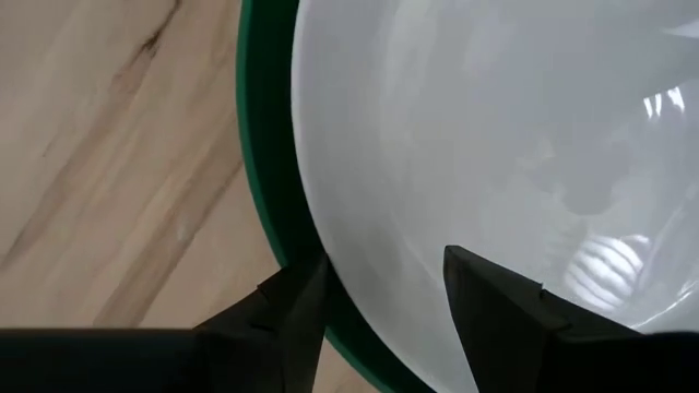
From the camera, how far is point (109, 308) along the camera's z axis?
0.581 feet

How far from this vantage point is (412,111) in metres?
0.15

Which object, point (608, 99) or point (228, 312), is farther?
point (608, 99)

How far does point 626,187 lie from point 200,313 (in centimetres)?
21.5

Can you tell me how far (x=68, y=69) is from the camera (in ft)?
0.55

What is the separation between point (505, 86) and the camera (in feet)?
0.52

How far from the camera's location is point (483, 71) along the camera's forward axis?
0.15 meters

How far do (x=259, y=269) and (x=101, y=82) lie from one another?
0.12m

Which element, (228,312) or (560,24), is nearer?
(228,312)

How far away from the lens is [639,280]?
165mm

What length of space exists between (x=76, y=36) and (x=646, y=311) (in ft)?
0.98

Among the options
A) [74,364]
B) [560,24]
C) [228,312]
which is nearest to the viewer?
[74,364]

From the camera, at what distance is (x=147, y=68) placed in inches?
6.58

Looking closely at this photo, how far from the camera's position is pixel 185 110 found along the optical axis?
0.17 meters

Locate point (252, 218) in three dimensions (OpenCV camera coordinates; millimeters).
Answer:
(-49, 9, 174)

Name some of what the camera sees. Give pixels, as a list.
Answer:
- green plate (264, 186)

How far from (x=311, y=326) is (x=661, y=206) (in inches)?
6.83

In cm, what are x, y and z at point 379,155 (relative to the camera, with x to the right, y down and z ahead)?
(1.1, -1.9, 15.0)
